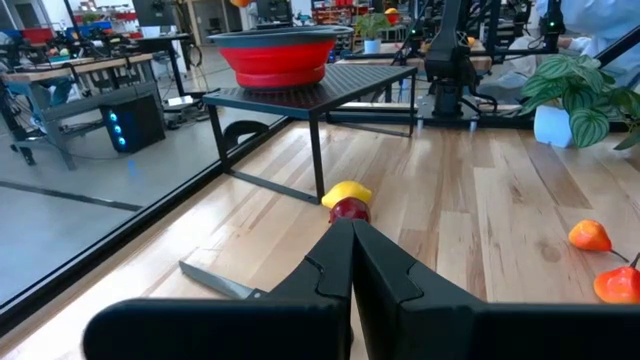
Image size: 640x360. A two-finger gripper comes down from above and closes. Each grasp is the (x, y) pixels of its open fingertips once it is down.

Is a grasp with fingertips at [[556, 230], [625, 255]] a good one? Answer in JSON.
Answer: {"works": true}

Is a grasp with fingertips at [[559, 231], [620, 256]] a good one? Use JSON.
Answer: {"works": true}

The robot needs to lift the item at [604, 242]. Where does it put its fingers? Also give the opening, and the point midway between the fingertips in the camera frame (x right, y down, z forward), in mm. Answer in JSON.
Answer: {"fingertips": [[555, 224], [626, 263]], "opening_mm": 71, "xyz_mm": [280, 63, 337]}

